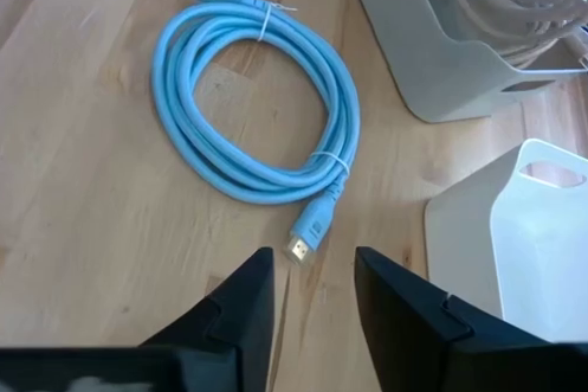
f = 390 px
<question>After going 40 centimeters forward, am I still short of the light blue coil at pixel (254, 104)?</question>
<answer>No</answer>
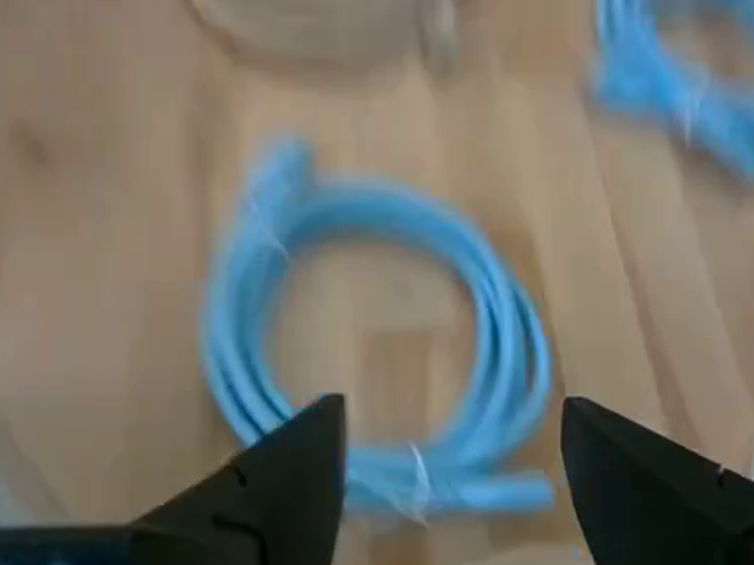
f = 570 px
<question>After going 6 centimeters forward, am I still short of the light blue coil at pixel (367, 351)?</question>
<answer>Yes</answer>
